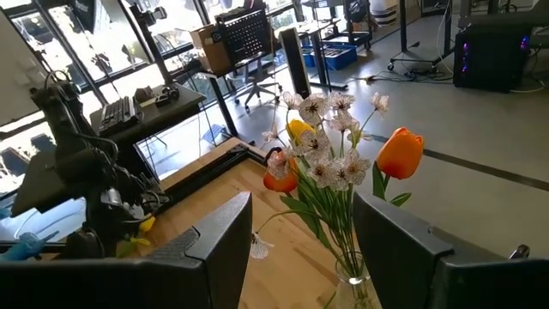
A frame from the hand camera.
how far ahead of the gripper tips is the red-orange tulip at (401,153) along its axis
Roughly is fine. That'd be 13 cm.
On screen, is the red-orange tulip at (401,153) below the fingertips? No.
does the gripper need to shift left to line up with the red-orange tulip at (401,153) No.
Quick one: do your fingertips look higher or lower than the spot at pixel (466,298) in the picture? In the picture, the fingertips appear higher than the spot at pixel (466,298).
